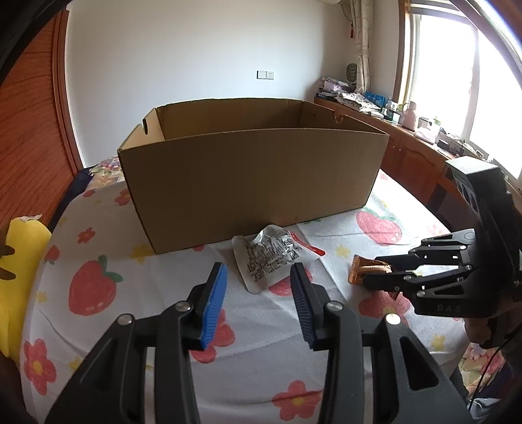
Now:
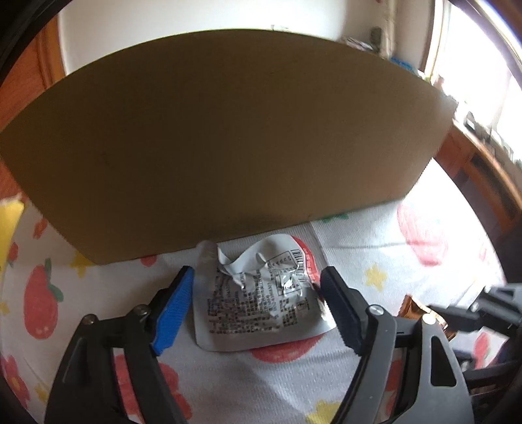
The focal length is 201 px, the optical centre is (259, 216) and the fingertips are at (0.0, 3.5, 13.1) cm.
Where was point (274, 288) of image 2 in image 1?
[279, 243]
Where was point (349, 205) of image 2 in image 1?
[321, 213]
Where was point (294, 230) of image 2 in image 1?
[286, 228]
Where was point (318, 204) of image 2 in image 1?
[300, 211]
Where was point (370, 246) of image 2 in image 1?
[337, 235]
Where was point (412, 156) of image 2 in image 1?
[359, 180]
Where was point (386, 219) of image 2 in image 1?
[348, 220]
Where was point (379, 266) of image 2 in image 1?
[344, 245]
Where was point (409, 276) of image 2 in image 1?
[367, 250]
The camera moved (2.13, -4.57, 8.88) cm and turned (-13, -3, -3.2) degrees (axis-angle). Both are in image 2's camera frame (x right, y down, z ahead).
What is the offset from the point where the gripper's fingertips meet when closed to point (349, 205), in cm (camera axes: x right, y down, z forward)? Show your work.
Match in image 1: (321, 213)
Lens distortion: small
With the camera's turn undone = (321, 213) rotated by (13, 3, 3.2) degrees = (336, 170)
Disparity in y = 170 − 205 = -35 px
Pixels from centre = 170 − 216 = -46 px
Depth = (focal length × move down − pixels from centre × move ahead) ÷ disparity = (201 × (-4.57) − (-46) × 8.88) ÷ (-35) = (-918.57 − (-408.48)) ÷ (-35) = -510.09 ÷ (-35) = 14.6 cm
Right of the camera ≈ 7.0 cm
Down from the camera ≈ -0.9 cm
Offset = (right, down, depth) − fingertips = (7.0, -0.9, 14.6) − (0.0, 3.5, 13.1) = (7.0, -4.4, 1.5) cm
Between the fingers? no
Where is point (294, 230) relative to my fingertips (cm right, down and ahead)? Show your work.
Match in image 1: (286, 228)
Lens distortion: small
With the camera's turn undone = (286, 228) rotated by (13, 3, 3.2) degrees = (298, 184)
Disparity in y = 184 − 230 = -46 px
Pixels from centre = 184 − 216 = -32 px
Depth = (focal length × move down − pixels from centre × move ahead) ÷ disparity = (201 × (-4.57) − (-32) × 8.88) ÷ (-46) = (-918.57 − (-284.16)) ÷ (-46) = -634.41 ÷ (-46) = 13.8 cm
Right of the camera = (x − centre x) × depth ÷ focal length = (294 − 259) × 13.8 ÷ 201 = 2.4 cm
Down from the camera = (y − centre y) × depth ÷ focal length = (230 − 216) × 13.8 ÷ 201 = 1.0 cm
Offset = (right, down, depth) − fingertips = (2.4, 1.0, 13.8) − (0.0, 3.5, 13.1) = (2.4, -2.5, 0.7) cm
Between the fingers? no
